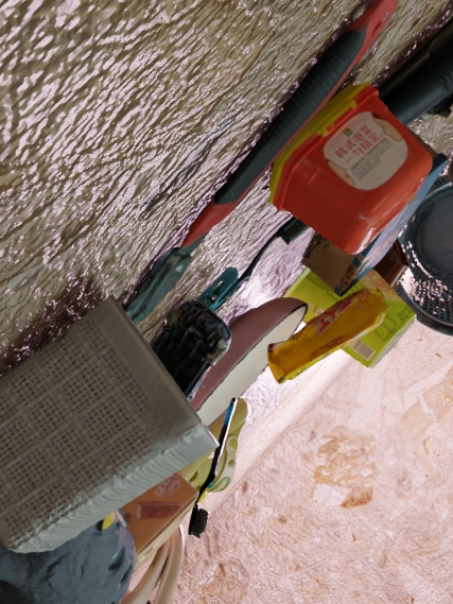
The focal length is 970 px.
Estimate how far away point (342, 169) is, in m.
0.610
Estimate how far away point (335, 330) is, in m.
0.913
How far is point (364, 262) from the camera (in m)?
0.875
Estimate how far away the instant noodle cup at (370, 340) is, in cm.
106.6
